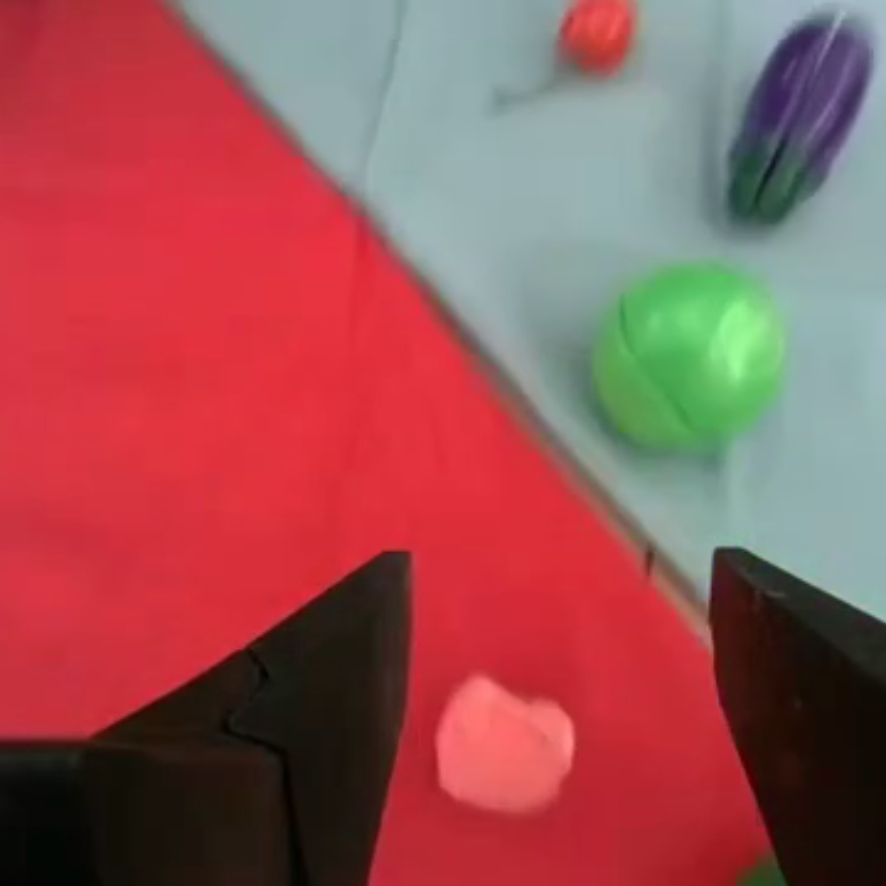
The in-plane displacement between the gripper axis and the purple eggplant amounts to 92 millimetres right and 74 millimetres up.
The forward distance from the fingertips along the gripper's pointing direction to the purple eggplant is 165 millimetres.
